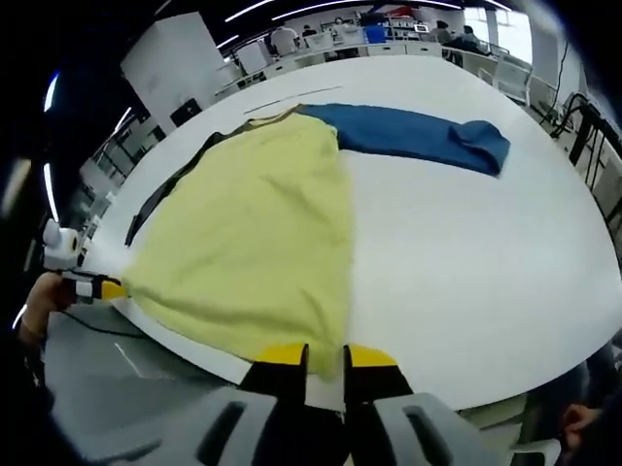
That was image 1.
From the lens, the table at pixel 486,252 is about 117 mm away.
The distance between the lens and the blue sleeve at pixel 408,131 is 213 mm.
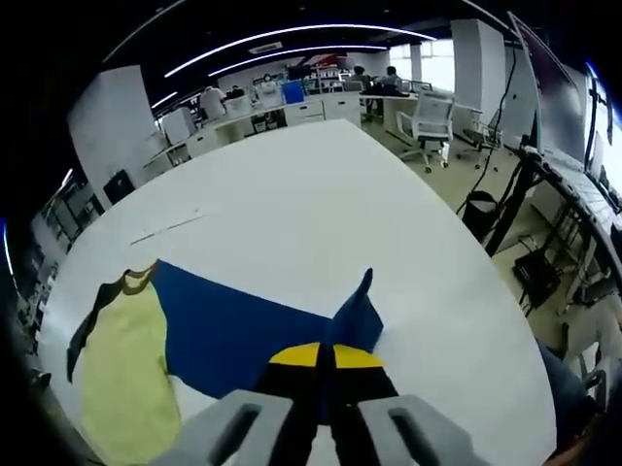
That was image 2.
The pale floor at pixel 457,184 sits 1754 mm from the camera.
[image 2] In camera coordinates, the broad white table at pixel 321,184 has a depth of 396 mm.
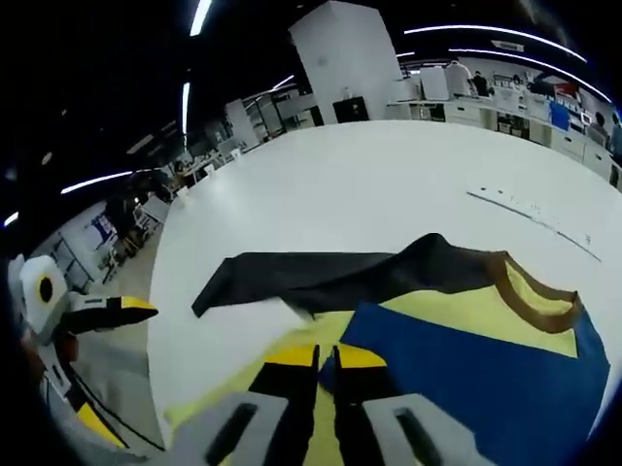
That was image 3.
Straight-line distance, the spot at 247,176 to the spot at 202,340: 697 mm.
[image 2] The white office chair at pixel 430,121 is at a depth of 1562 mm.
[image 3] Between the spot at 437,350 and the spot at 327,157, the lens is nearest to the spot at 437,350.
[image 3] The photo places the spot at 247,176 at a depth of 754 mm.
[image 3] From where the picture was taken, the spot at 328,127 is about 1123 mm away.
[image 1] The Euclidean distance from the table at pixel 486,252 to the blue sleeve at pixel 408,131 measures 181 mm.
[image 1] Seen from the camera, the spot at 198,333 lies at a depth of 150 mm.
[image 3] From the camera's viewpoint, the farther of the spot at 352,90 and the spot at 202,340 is the spot at 352,90.
